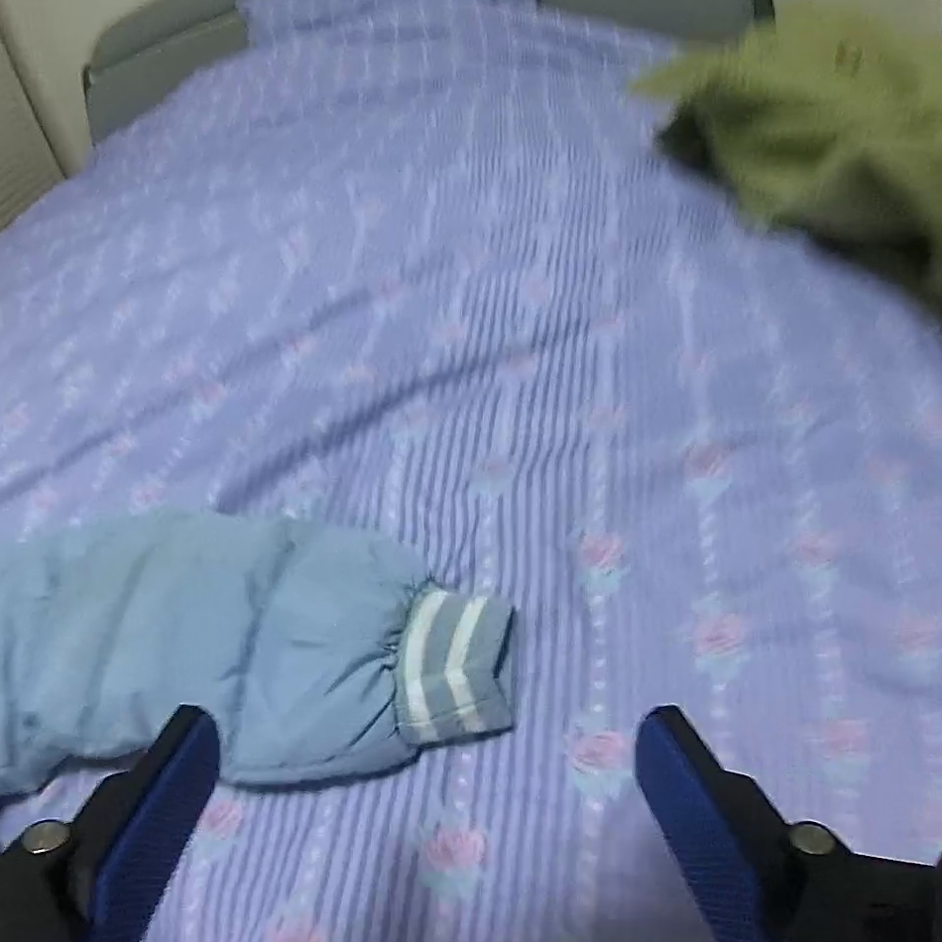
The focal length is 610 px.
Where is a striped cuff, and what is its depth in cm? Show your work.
Location: (452, 665)
Edges: (453, 742), (454, 590)
Apparent size = √((454 - 453)² + (742 - 590)²) = 152 px
Actual size ≈ 6.2 cm
Depth = focal length × actual size / apparent size = 610 × 6.2 / 152 = 24.9 cm
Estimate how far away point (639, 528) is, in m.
0.269
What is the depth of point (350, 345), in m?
0.382
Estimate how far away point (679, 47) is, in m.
0.770
